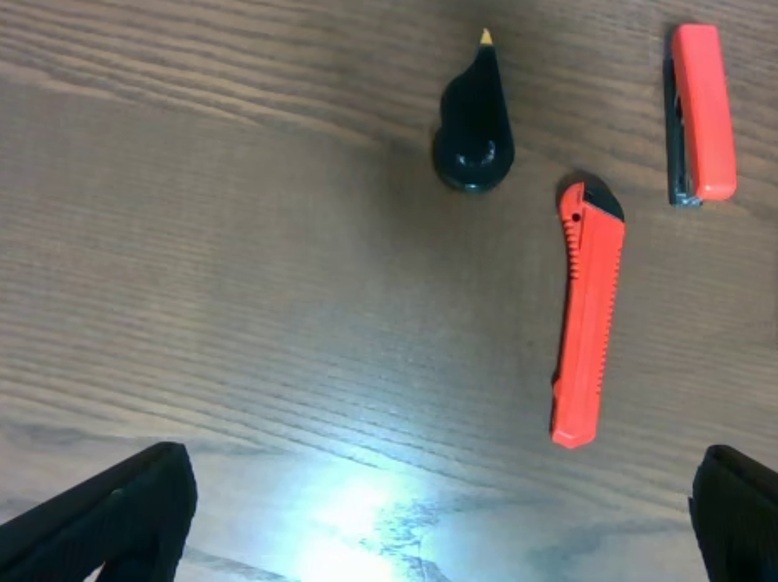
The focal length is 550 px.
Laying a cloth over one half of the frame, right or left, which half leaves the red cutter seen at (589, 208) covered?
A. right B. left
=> A. right
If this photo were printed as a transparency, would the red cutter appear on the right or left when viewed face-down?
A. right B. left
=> B. left
